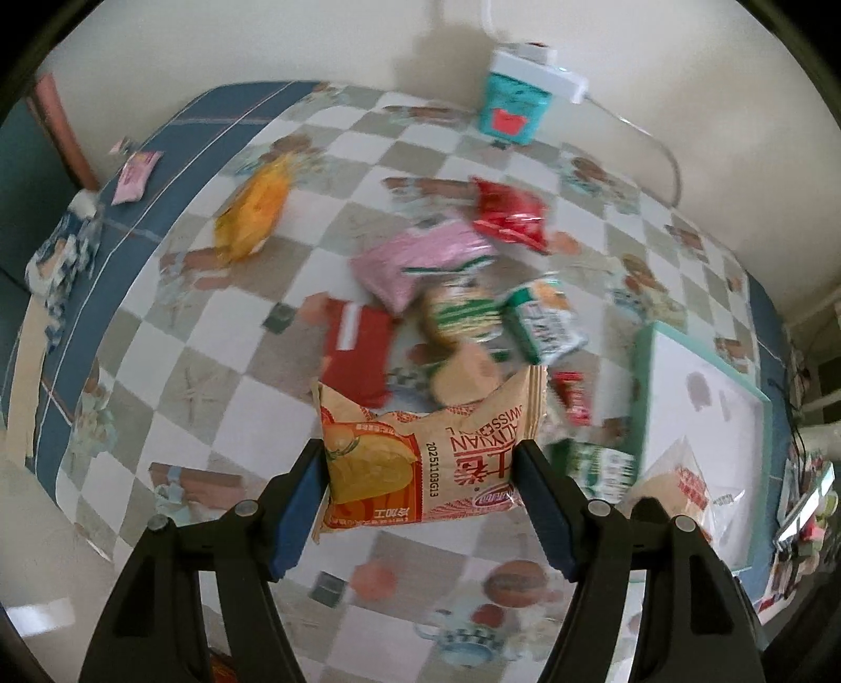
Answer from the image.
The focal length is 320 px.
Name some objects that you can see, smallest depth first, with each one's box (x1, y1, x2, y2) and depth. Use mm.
- yellow snack package: [316, 366, 546, 535], 102 mm
- green white packet: [548, 439, 639, 504], 195 mm
- dark red packet: [321, 299, 394, 408], 207 mm
- yellow snack package: [214, 155, 294, 264], 208 mm
- patterned cloth: [56, 86, 758, 683], 211 mm
- teal box: [622, 321, 773, 573], 215 mm
- clear plastic snack package: [422, 277, 502, 349], 216 mm
- purple snack package: [350, 219, 497, 316], 220 mm
- clear plastic snack package: [497, 273, 588, 366], 225 mm
- shiny red packet: [551, 371, 591, 426], 226 mm
- shiny red packet: [471, 177, 548, 254], 241 mm
- teal box: [478, 73, 552, 144], 291 mm

